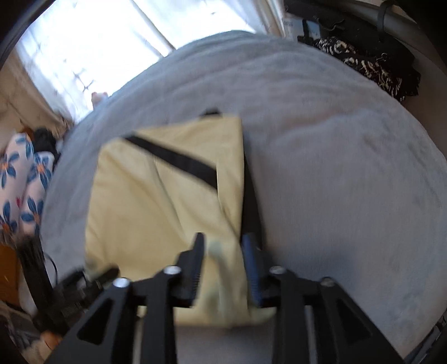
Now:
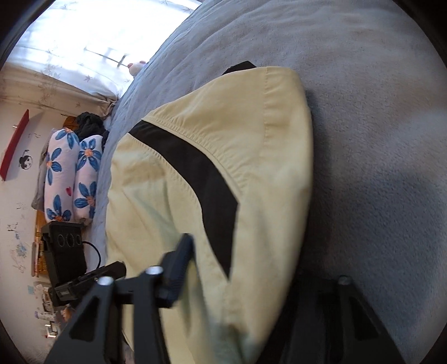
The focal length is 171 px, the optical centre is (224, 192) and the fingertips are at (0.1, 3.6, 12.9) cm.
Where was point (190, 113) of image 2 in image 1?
[179, 138]
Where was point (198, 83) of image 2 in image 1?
[173, 121]
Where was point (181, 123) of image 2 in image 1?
[170, 142]
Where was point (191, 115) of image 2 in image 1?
[179, 139]
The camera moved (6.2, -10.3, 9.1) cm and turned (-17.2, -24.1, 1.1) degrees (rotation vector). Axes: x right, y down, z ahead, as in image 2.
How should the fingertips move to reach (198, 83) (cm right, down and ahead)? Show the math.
In image 1: (173, 121)
Lens distortion: significant, but it mostly cancels in the depth
With the camera's turn undone = (173, 121) rotated by (17.2, 24.1, -1.1) degrees = (242, 55)
Shift in x = 242 − 198 = 44 px
Pixels from centre = 242 − 224 = 18 px
Depth = (focal length × move right − pixels from centre × move ahead) ÷ shift = (171 × 6.2 − 18 × 9.1) ÷ 44 = (1060.2 − 163.8) ÷ 44 = 896.4 ÷ 44 = 20.4 cm
Right of the camera ≈ -3.6 cm
Down from the camera ≈ -15.2 cm
From the fingertips = (right, down, depth) − fingertips = (-3.6, -15.2, 20.4) − (0.1, 3.6, 12.9) = (-3.7, -18.8, 7.5) cm
Between the fingers? no
